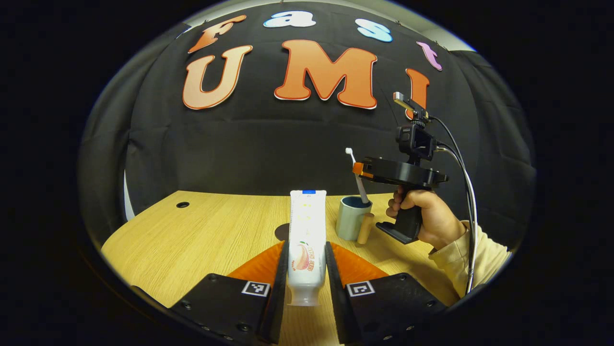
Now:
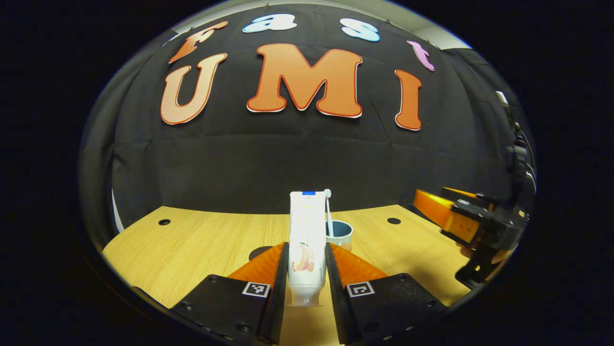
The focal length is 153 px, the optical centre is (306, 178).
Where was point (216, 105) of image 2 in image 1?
[243, 92]
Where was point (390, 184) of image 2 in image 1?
hidden
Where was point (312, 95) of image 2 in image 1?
[334, 88]
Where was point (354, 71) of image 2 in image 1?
[370, 68]
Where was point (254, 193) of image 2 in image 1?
[277, 175]
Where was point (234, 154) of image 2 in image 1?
[259, 138]
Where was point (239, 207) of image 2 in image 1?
[260, 190]
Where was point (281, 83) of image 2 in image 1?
[306, 75]
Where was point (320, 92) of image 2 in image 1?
[341, 85]
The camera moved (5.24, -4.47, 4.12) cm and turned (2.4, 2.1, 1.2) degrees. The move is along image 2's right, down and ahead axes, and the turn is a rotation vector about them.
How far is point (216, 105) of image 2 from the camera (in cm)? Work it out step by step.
Match in image 1: (243, 92)
Lens distortion: too large to triangulate
Estimated depth ~ 38.3 cm
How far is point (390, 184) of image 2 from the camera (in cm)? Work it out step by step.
Match in image 1: hidden, so can't triangulate
Estimated depth ~ 59.9 cm
